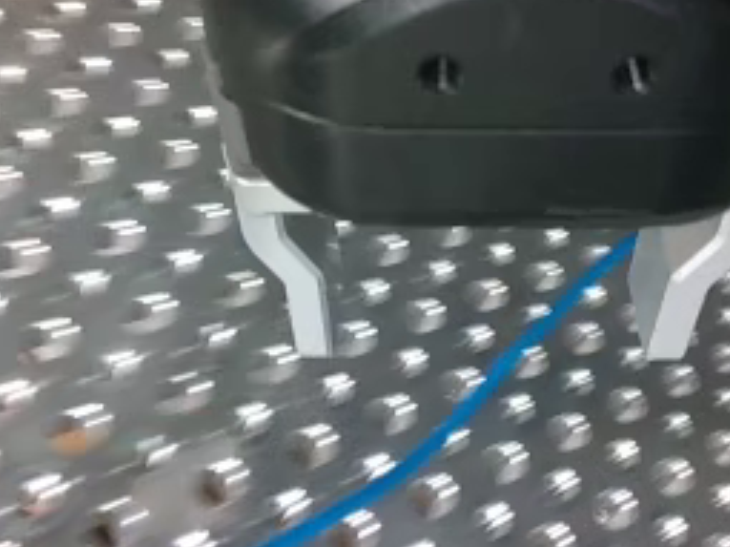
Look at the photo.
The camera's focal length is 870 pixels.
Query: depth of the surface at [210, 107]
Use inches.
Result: 8.9 in
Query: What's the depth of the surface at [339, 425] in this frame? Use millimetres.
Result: 185 mm
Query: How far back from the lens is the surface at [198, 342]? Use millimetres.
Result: 186 mm
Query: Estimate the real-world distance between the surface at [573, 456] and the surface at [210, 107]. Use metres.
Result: 0.125 m
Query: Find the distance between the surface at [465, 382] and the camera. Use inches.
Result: 7.9 in
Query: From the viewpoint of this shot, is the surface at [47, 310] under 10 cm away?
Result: no
